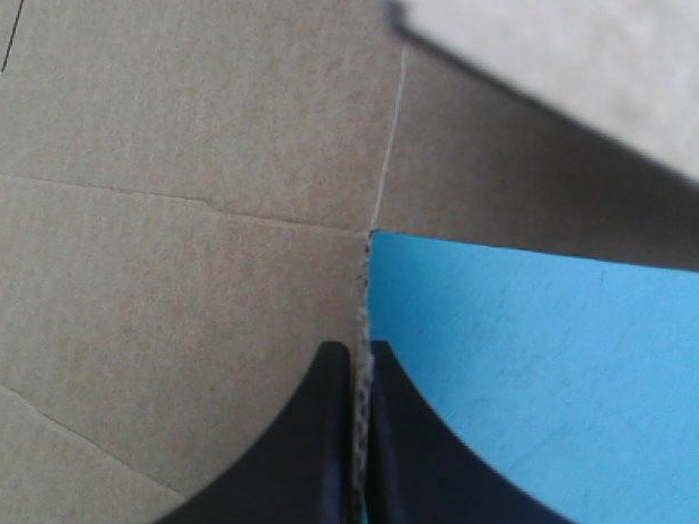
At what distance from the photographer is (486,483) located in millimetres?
71

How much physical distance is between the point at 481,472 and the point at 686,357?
0.313 m

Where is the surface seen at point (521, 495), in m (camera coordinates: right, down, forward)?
(0.020, 0.028, 0.068)

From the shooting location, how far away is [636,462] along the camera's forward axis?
31.4 cm

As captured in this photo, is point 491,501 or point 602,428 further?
point 602,428

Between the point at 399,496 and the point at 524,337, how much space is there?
0.287 meters

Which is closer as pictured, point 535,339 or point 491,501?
point 491,501

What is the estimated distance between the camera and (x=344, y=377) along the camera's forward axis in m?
0.103

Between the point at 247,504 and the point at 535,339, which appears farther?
the point at 535,339

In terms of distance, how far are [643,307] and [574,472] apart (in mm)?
106

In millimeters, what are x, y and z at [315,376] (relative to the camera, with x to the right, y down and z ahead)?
(-6, 21, 102)

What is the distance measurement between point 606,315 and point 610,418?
5.9 centimetres

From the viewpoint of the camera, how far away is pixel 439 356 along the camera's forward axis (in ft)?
1.097

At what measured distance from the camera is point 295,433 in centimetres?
8.4

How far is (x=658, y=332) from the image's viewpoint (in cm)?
33.5

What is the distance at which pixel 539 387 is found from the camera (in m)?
0.327

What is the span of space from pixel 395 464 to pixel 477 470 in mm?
11

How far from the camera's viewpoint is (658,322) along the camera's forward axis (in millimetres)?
337

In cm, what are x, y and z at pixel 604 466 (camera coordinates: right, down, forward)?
(13.9, 11.1, 31.4)

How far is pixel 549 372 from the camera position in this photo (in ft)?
1.083
